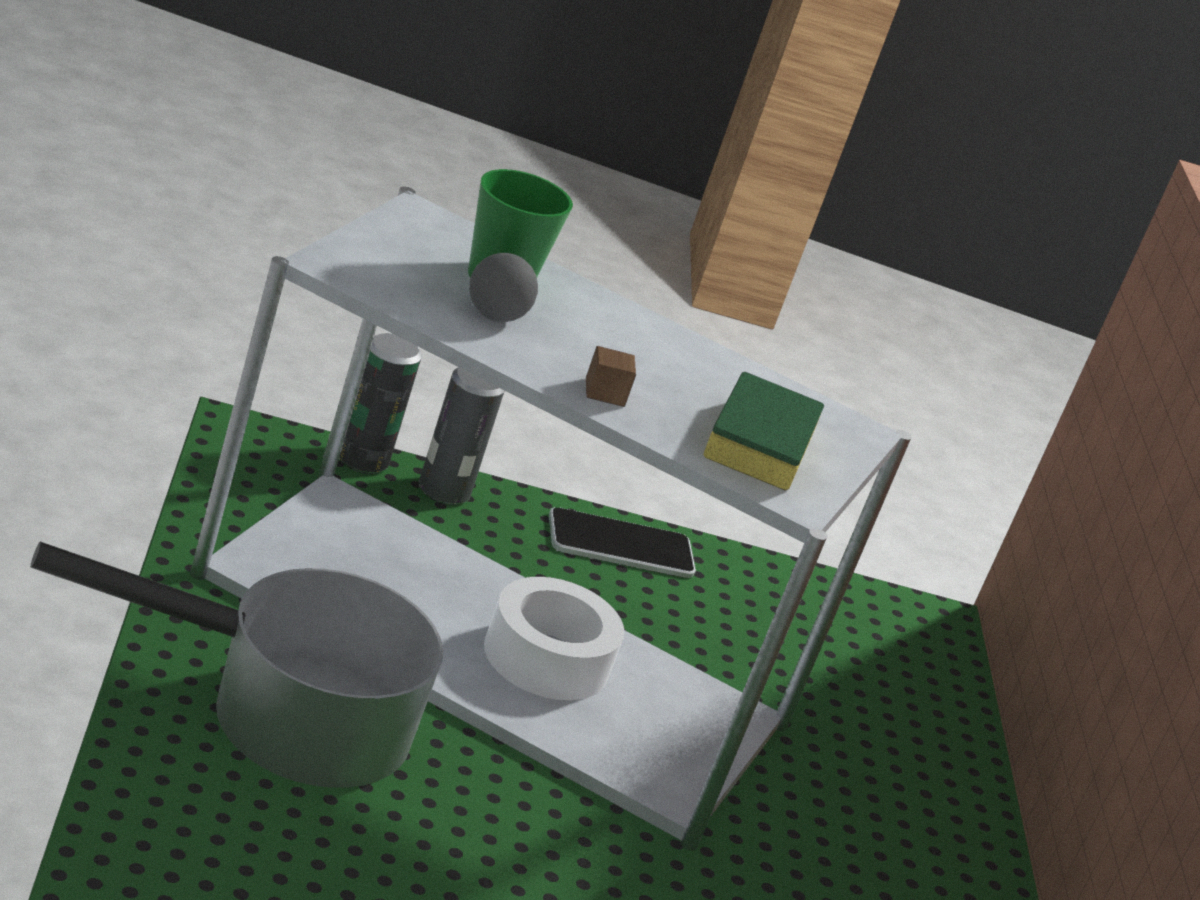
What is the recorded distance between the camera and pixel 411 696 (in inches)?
74.63

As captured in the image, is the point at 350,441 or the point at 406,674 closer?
the point at 406,674

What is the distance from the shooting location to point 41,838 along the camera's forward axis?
9.382 feet

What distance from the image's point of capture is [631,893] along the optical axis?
75.29 inches

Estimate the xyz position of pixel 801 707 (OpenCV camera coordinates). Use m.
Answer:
(0.187, 0.239, 2.208)

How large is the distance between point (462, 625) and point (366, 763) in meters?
0.250

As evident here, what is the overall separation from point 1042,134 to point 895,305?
460mm

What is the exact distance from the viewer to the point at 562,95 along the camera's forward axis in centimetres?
502.7

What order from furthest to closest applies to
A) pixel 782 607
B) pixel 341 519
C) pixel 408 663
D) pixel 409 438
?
pixel 409 438 → pixel 341 519 → pixel 408 663 → pixel 782 607

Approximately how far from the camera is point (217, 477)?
80.51 inches

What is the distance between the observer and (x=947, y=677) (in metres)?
2.328

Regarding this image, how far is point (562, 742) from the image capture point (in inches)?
79.99

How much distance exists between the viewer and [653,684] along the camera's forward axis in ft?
7.036

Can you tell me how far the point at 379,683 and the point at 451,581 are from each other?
179 mm

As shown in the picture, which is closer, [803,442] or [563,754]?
[803,442]

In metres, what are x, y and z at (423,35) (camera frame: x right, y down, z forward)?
(-0.372, -0.873, 5.017)

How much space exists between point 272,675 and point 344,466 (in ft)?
1.591
